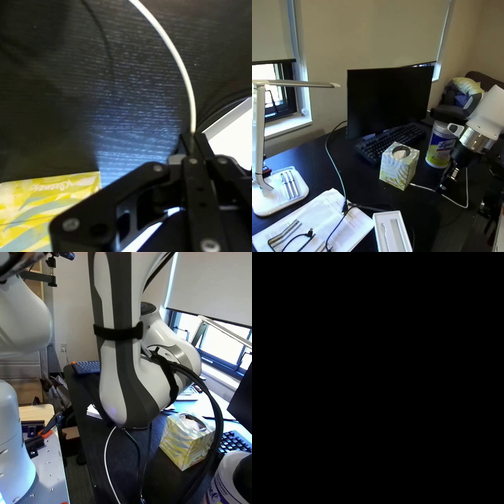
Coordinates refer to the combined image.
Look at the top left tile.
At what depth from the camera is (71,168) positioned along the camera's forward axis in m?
0.31

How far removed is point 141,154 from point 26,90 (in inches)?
5.93

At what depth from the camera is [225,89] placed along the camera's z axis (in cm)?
28.8

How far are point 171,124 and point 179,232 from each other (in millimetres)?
224

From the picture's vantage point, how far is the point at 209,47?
25.4 cm

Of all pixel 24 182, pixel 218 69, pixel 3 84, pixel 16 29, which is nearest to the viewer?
pixel 16 29

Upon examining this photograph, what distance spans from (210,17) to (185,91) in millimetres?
78

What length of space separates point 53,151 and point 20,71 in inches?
3.73

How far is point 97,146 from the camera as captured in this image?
298 mm

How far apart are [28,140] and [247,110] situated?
0.24 meters

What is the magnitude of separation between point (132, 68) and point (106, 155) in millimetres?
112

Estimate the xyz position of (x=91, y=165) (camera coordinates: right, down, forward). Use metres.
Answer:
(-0.040, 0.048, 0.313)

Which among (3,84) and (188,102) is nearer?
(3,84)

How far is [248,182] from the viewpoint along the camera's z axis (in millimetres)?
99

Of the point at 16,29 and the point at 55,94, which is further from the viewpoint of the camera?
the point at 55,94

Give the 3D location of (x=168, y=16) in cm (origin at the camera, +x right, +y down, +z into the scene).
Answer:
(3.9, -9.9, 23.0)

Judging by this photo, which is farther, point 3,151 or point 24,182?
point 24,182

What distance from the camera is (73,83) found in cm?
24.9

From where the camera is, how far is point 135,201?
0.10 m

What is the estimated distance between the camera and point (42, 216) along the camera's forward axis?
25.8 cm

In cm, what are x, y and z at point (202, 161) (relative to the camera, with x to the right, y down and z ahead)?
(4.0, 1.8, 13.0)

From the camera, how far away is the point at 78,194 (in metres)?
0.28

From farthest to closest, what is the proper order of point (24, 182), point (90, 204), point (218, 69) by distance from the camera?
point (24, 182) > point (218, 69) > point (90, 204)
